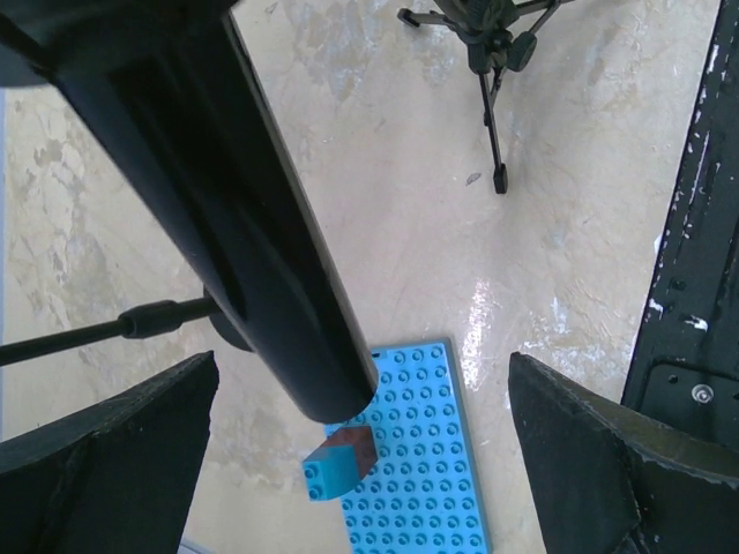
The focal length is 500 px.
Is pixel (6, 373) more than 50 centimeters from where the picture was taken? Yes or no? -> yes
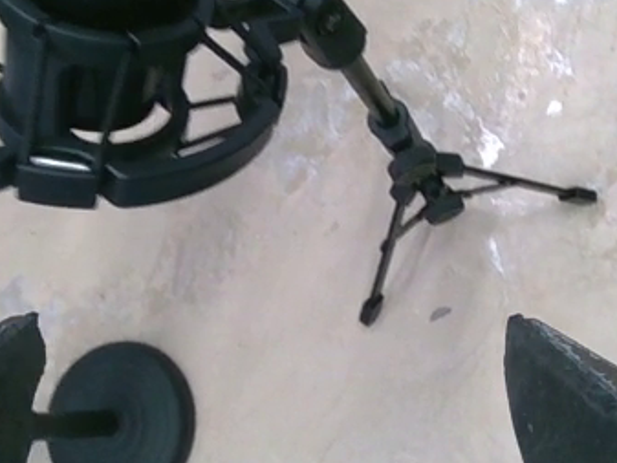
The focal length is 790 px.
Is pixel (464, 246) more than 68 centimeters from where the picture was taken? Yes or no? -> no
